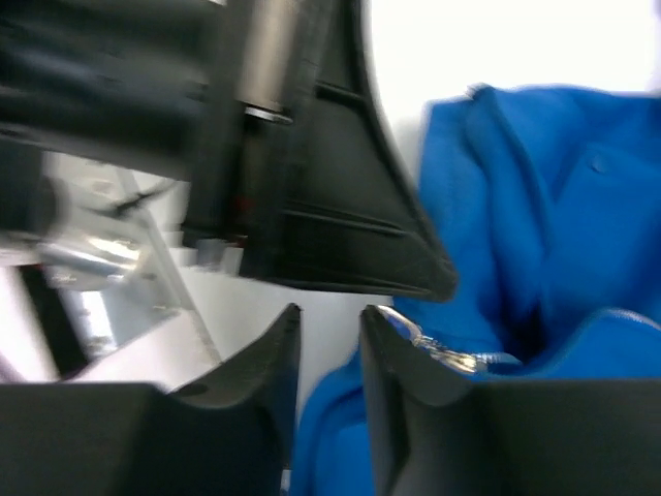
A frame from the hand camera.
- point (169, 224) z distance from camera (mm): 347
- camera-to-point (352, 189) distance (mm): 138
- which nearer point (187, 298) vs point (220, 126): point (220, 126)
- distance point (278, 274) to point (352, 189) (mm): 38
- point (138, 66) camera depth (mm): 110
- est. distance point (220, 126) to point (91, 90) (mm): 39
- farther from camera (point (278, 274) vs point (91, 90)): point (278, 274)
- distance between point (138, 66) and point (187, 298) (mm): 251
